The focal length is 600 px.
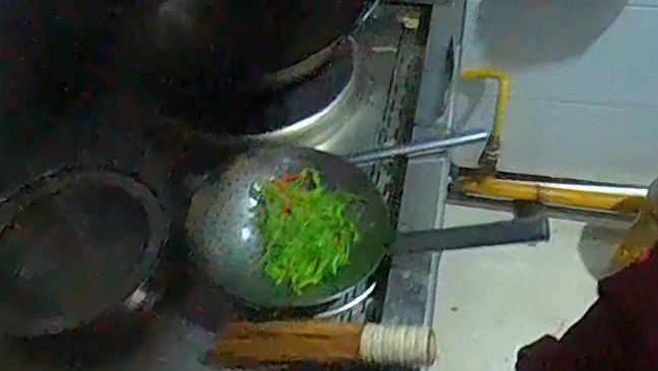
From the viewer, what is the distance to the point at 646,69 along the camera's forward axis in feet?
4.529

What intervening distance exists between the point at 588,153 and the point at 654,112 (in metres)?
0.231

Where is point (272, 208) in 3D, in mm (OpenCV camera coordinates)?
(-88, 36, 929)

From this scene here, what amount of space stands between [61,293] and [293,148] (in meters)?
0.407

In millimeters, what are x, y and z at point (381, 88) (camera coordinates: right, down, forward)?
(106, -196, 1214)

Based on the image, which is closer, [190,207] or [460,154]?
[190,207]

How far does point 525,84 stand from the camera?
1.473 metres

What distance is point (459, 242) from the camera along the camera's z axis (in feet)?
2.555

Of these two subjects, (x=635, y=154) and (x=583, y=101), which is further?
(x=635, y=154)

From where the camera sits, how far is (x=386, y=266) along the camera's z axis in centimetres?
88.4

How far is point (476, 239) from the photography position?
2.519ft

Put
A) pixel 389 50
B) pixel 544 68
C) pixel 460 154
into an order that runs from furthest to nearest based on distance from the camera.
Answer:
pixel 544 68 → pixel 389 50 → pixel 460 154

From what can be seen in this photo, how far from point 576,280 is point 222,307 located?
0.468 m

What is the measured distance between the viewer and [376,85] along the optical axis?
1214 millimetres

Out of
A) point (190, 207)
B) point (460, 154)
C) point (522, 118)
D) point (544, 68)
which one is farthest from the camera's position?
point (522, 118)

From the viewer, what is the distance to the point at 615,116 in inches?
59.23

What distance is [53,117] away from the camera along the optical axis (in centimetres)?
90.6

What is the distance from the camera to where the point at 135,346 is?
0.806 metres

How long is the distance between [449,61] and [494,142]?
1.410 feet

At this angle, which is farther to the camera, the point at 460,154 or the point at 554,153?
the point at 554,153

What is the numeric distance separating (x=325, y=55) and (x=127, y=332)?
1.837 ft

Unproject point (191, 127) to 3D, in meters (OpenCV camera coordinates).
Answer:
(-0.219, -0.092, 0.952)

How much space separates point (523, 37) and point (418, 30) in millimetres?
237
